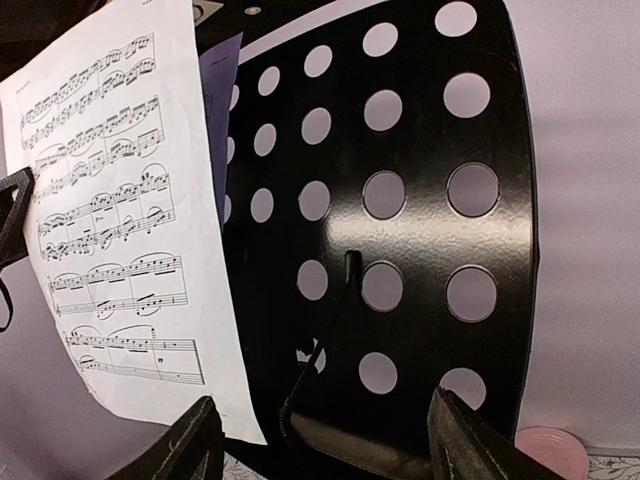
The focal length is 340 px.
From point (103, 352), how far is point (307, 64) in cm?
23.6

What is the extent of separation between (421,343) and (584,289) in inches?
20.45

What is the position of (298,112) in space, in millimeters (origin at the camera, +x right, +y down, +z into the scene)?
(-14, -74, 191)

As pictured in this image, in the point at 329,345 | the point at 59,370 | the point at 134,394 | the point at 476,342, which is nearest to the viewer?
the point at 476,342

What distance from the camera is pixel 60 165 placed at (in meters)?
0.19

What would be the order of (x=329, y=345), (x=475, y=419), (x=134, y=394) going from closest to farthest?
(x=475, y=419)
(x=329, y=345)
(x=134, y=394)

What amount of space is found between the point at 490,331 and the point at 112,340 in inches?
8.75

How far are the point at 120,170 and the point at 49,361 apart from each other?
2.376ft

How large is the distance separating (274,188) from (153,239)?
7.8cm

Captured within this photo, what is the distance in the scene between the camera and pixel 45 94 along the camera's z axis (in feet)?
0.60

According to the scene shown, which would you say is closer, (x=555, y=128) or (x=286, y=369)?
(x=286, y=369)

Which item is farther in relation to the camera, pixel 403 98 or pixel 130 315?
pixel 130 315

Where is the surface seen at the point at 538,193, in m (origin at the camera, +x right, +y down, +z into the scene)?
(0.371, -0.076, 0.500)

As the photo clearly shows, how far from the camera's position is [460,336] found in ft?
0.42

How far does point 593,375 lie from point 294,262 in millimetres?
640

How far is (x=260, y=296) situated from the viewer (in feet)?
0.68

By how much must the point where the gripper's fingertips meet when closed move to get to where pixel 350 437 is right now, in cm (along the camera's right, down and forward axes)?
(1.4, 5.5, 6.9)

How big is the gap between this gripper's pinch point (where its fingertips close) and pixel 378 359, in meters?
0.07

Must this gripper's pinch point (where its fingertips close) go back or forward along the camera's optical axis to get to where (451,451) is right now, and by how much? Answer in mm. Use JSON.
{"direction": "back", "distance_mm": 21}

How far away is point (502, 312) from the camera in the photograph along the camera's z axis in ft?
0.39

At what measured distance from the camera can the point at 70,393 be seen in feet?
2.00

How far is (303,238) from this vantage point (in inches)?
7.34

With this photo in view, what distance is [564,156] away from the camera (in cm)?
46.1

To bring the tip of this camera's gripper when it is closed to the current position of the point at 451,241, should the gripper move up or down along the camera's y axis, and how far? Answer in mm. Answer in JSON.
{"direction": "up", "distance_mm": 51}

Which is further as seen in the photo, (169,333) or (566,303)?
(566,303)

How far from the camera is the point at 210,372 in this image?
172 mm

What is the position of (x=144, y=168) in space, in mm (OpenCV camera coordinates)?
(-101, -40, 175)
